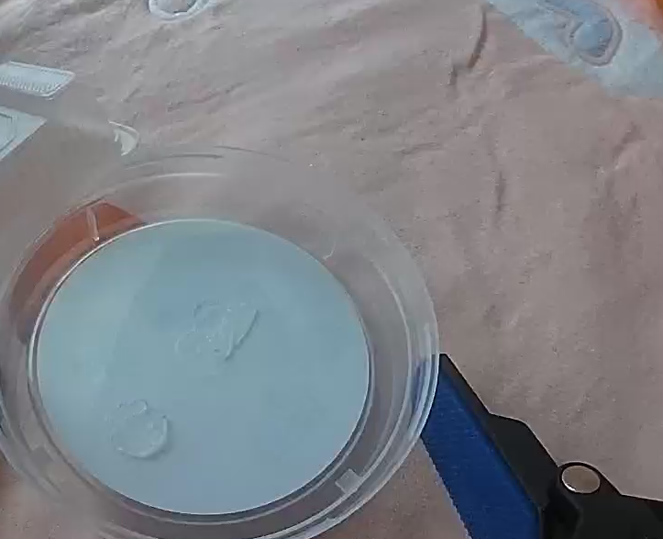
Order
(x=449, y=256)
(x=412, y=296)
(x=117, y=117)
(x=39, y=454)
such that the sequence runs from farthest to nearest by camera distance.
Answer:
(x=117, y=117), (x=449, y=256), (x=412, y=296), (x=39, y=454)

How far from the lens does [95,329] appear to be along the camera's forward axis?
113mm

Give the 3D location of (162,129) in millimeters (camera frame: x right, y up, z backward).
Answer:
(-54, 45, -172)

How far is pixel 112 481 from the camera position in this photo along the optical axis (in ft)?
0.326

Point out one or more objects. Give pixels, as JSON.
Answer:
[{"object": "clear lid", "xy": [203, 348]}]

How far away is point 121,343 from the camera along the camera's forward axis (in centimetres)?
11.2

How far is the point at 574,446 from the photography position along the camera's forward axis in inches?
4.87

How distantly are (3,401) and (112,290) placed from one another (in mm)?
34

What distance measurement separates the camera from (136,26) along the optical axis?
0.196 meters

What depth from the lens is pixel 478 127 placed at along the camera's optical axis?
165 mm

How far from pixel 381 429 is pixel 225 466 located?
0.105 ft

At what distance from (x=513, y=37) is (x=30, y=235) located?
0.550 ft

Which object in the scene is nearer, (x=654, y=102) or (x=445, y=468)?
(x=445, y=468)

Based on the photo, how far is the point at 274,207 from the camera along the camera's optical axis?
0.462 feet

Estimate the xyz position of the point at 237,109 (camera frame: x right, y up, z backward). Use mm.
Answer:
(-29, 51, -173)

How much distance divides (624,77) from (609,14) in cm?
3.5

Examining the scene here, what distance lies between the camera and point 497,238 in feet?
0.488

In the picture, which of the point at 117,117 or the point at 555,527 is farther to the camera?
the point at 117,117
